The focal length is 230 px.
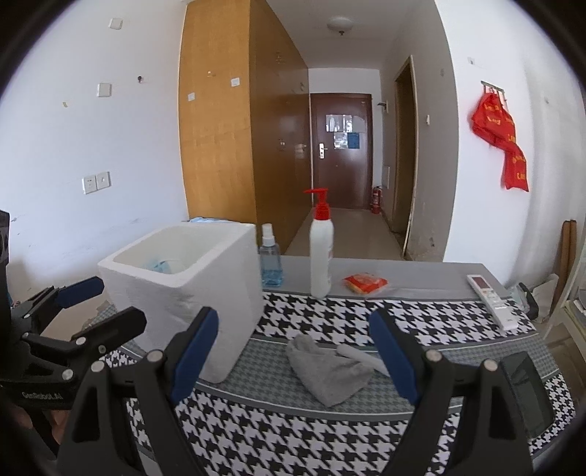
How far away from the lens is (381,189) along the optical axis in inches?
134.38

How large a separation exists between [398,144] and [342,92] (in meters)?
1.607

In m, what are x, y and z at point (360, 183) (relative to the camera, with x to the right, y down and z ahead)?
(1.150, -1.116, 3.594)

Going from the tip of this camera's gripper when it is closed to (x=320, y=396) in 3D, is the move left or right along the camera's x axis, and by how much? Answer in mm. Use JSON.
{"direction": "right", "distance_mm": 31}

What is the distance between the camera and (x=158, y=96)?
103.8 cm

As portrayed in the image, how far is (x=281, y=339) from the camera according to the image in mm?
325

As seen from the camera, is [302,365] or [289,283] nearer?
[302,365]

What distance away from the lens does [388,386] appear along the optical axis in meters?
0.229

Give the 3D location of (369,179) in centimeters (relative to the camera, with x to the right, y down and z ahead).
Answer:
(128.9, -118.6, 353.2)

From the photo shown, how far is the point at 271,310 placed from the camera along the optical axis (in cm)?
39.0

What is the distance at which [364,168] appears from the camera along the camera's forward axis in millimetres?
3470

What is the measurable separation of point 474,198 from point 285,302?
132.4cm

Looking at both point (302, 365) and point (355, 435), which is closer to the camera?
point (355, 435)

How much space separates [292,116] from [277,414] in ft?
8.565

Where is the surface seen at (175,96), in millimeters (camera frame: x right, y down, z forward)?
(-864, -1115, 1191)

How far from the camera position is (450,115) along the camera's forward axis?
3.070ft

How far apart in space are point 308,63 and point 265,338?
12.843ft

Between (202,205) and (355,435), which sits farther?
(202,205)

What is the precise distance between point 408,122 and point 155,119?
2547 mm

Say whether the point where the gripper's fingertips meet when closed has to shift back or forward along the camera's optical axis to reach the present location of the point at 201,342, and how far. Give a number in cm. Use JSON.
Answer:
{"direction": "back", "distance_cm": 4.1}

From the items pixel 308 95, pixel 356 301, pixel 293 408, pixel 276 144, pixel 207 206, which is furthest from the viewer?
pixel 308 95

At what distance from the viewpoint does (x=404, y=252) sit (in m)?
2.088

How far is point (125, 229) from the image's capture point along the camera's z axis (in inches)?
40.52

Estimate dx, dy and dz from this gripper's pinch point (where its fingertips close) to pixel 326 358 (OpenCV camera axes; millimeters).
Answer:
(42, 105, 136)

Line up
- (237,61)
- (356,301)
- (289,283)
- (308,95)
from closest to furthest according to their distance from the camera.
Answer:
(356,301), (289,283), (237,61), (308,95)

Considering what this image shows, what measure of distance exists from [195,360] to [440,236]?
158.7cm

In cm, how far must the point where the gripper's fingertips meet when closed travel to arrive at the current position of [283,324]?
24.5
